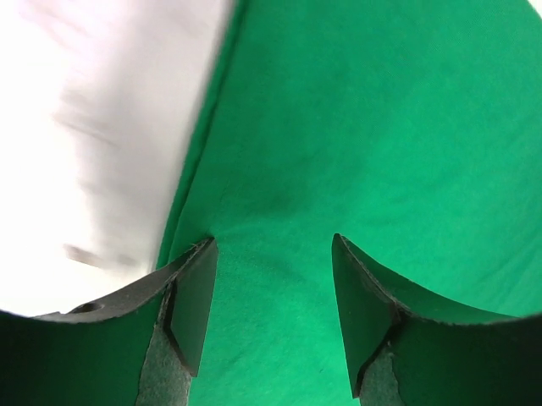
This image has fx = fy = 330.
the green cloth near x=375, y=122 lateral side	right
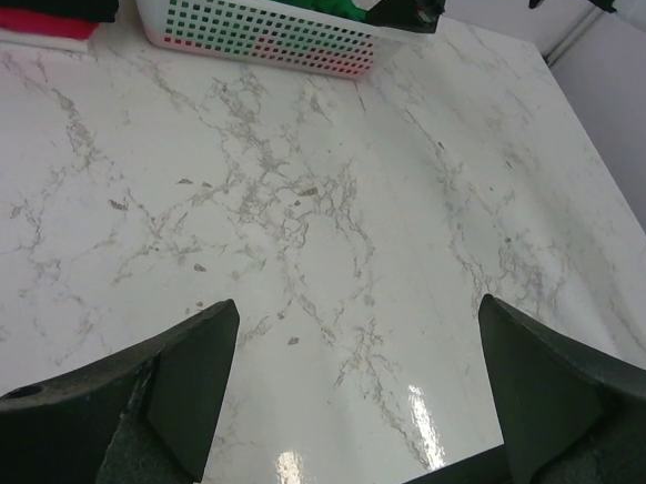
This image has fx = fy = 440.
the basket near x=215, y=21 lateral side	left
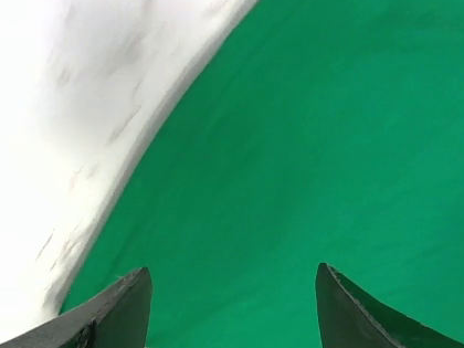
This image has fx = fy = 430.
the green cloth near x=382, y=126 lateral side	right
